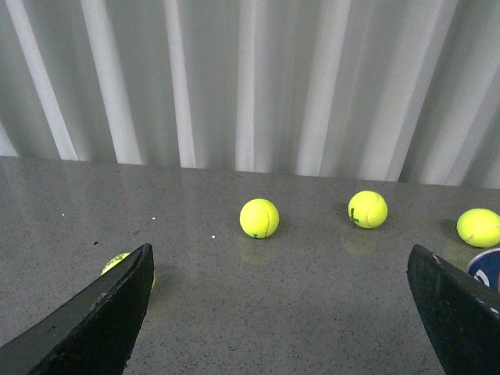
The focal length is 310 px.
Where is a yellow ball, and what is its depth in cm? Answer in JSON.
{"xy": [259, 216], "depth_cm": 51.5}
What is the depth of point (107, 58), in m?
0.63
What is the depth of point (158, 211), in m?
0.60
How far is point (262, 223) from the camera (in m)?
0.52
